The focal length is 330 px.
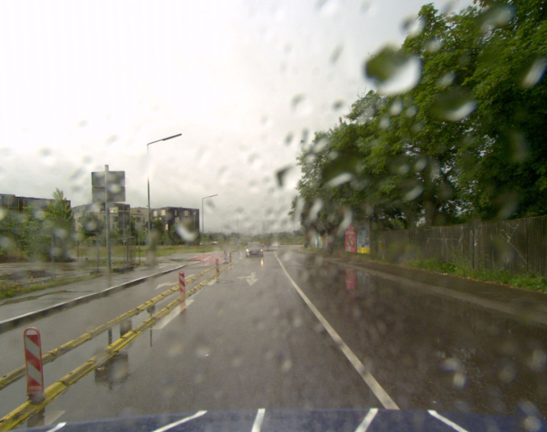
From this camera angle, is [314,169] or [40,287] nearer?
[40,287]

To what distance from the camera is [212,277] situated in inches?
623

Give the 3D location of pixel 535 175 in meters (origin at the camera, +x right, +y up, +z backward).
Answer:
(5.61, 0.83, -7.45)

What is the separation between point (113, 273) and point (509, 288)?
1623 centimetres

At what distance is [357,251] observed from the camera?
2731cm

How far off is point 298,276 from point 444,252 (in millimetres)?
6302

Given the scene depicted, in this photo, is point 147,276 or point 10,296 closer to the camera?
point 10,296

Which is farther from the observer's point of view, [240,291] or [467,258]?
[467,258]

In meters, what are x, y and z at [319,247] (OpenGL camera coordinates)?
(6.50, -4.59, -48.04)

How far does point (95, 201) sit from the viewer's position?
15.7 metres

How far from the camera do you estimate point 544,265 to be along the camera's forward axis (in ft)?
30.6

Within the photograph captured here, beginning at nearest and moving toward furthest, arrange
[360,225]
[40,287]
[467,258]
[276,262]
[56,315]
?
[56,315], [40,287], [467,258], [276,262], [360,225]

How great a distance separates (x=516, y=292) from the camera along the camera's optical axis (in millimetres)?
9057

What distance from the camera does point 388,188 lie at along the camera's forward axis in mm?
15183

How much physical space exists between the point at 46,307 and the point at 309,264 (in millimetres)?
15528

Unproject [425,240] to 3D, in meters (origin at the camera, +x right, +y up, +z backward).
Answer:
(7.22, -1.20, -16.08)

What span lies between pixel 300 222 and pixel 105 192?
2483 centimetres

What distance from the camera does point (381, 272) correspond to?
15324mm

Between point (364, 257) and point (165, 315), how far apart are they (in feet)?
58.4

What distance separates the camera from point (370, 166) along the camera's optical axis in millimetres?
16534

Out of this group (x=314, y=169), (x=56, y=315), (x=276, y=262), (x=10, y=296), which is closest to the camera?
(x=56, y=315)

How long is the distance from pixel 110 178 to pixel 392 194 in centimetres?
1365

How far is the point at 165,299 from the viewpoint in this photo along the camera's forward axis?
31.4 ft
